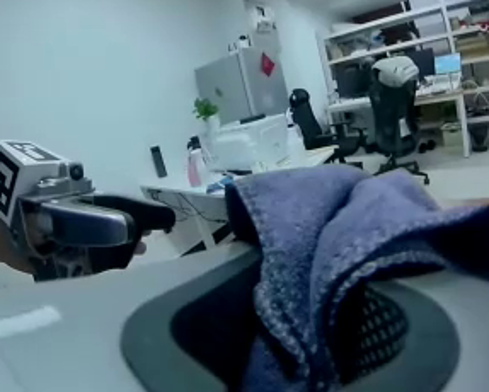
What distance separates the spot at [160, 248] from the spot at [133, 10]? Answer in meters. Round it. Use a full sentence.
The actual distance between the spot at [160, 248] and the spot at [133, 10] is close to 1.72 m.
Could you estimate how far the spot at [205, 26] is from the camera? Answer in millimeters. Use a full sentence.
From the lens, the spot at [205, 26] is about 1938 mm away.
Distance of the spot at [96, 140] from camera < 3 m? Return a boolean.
True
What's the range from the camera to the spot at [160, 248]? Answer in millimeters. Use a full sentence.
The camera is separated from the spot at [160, 248] by 1943 mm.
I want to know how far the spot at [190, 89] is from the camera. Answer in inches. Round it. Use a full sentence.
Seen from the camera, the spot at [190, 89] lies at a depth of 77 in.
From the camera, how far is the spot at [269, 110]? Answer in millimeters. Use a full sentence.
Looking through the camera, the spot at [269, 110] is about 1880 mm away.
